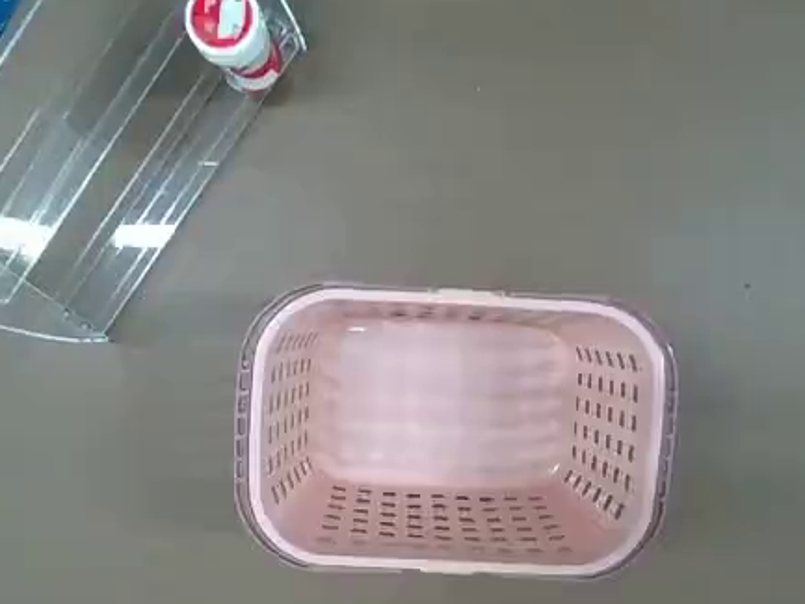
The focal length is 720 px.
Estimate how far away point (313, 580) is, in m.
0.685
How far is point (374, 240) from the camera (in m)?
0.650
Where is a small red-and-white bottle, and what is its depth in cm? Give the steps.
Pixel: (237, 36)
Endpoints: (208, 61), (261, 9)
Span in the image = sqrt((261 - 208)^2 + (61 - 9)^2) = 74 px
Real span ≈ 5.3 cm
Distance = focal length * real span / span in the image = 720 * 5.3 / 74 = 51.6 cm
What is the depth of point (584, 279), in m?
0.659
